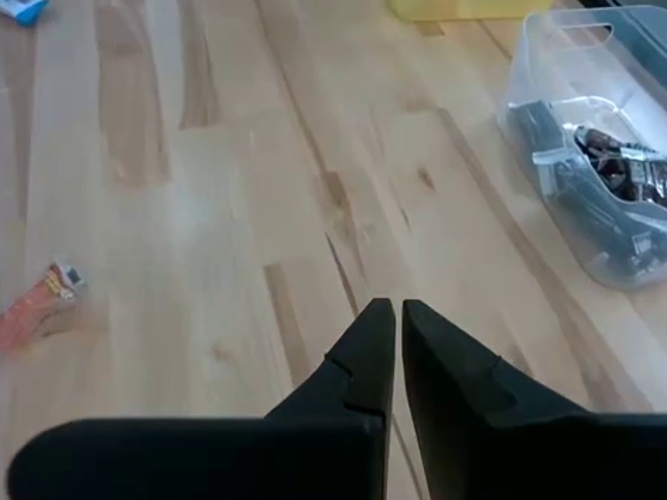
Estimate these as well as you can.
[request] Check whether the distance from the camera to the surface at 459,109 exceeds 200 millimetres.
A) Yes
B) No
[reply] A
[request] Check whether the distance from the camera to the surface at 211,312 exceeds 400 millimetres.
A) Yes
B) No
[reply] B
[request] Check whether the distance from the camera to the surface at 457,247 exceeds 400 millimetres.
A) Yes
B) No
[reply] B
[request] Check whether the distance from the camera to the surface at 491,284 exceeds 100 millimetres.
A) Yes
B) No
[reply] A
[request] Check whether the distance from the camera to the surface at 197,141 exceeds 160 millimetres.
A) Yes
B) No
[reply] A
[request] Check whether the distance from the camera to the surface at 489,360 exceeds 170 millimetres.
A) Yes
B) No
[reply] B
